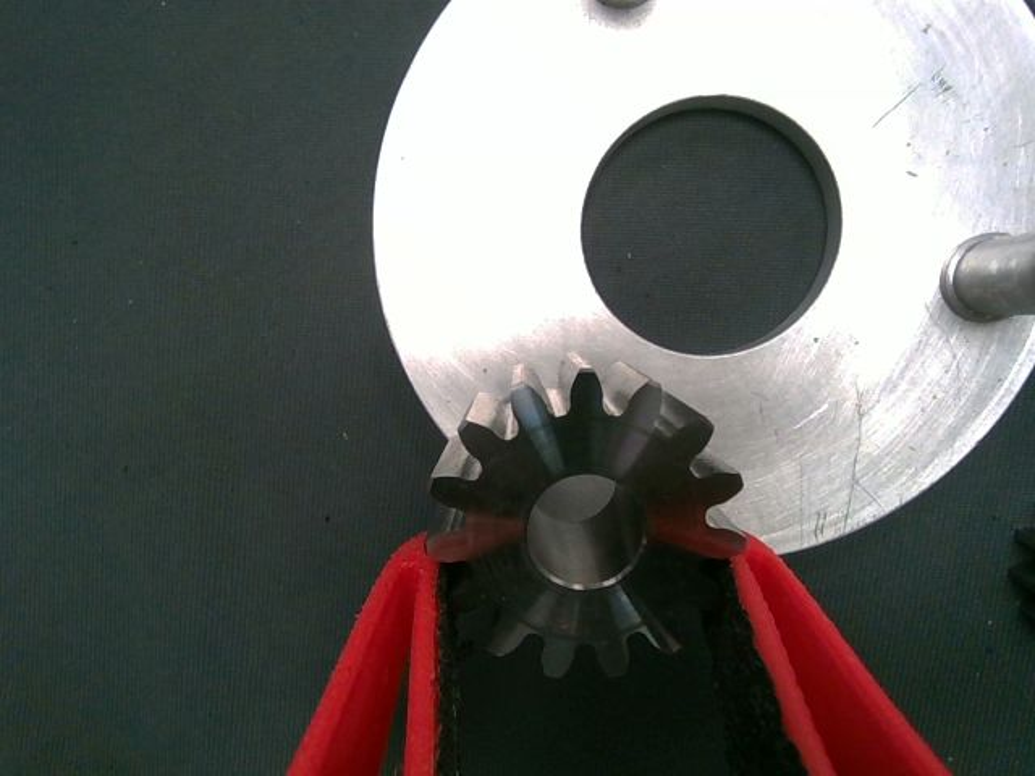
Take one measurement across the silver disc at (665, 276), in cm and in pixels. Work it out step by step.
Real span ≈ 11.7 cm
Endpoints: (377, 276), (938, 276)
Span in the image = 938 − 377 = 561 px
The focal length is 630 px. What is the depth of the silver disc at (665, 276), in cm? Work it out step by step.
Distance from the camera = focal length × real span ÷ span in the image = 630 × 11.7 ÷ 561 = 13.1 cm
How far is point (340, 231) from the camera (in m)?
0.139
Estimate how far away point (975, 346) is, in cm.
12.7
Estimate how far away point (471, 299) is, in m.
0.133
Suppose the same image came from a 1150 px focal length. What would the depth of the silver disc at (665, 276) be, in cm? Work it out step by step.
Distance from the camera = focal length × real span ÷ span in the image = 1150 × 11.7 ÷ 561 = 24.0 cm
